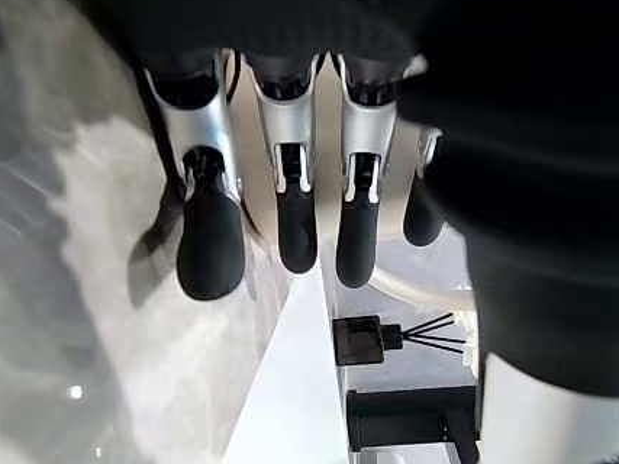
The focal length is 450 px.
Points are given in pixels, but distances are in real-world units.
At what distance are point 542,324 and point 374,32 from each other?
2.18 inches

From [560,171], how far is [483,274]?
0.03 m

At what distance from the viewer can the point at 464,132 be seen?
0.210 feet

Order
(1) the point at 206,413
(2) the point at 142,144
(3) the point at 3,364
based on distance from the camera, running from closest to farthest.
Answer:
(3) the point at 3,364, (2) the point at 142,144, (1) the point at 206,413

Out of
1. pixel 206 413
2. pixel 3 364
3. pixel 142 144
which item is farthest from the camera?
pixel 206 413

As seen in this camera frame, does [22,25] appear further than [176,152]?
No

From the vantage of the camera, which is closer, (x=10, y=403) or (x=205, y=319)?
(x=10, y=403)

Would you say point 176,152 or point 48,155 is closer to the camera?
point 48,155

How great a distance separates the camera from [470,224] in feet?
0.23

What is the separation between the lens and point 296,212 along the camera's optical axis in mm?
159

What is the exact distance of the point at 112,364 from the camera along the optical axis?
0.294 feet

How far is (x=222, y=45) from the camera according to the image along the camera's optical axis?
0.287 feet

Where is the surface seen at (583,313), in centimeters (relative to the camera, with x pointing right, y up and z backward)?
(4.5, -1.3, -7.1)

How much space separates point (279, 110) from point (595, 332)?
10.0cm

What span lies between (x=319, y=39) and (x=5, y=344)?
0.06m

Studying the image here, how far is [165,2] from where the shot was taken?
3.08 inches

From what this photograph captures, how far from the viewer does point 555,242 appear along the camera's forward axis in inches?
2.50

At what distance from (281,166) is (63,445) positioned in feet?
0.33

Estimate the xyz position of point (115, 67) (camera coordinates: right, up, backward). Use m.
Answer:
(-0.037, 0.031, -0.096)

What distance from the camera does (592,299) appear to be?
69mm

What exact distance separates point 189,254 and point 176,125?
3.0 centimetres

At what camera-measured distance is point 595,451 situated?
0.281ft

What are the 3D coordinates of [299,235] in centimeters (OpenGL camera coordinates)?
(-0.4, -0.2, -16.4)
